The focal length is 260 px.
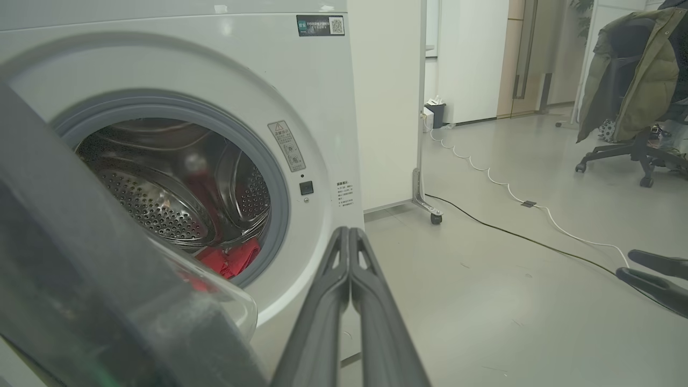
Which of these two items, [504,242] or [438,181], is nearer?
[504,242]

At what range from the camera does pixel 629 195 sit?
1175 mm

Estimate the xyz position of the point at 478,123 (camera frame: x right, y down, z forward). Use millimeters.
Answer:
(1417, -678, 2788)

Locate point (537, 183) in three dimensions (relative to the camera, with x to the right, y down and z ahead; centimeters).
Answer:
(102.1, -2.6, 137.7)

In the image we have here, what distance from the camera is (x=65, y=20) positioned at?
0.756 ft

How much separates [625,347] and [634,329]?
7.2 centimetres

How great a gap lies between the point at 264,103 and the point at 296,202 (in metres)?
0.146

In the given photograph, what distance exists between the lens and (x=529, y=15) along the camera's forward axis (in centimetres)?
240.4

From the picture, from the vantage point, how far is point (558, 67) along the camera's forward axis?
2.704m

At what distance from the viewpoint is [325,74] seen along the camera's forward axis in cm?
34.3

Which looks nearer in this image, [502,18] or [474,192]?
[474,192]

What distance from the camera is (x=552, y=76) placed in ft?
8.965

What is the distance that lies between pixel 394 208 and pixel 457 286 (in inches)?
20.47

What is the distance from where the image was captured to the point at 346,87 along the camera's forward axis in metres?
0.363

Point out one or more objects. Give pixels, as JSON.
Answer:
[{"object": "green coat", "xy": [640, 80]}]

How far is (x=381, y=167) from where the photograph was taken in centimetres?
109.2

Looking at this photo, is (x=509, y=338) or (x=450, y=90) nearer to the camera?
(x=509, y=338)

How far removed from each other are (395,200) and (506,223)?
0.451m
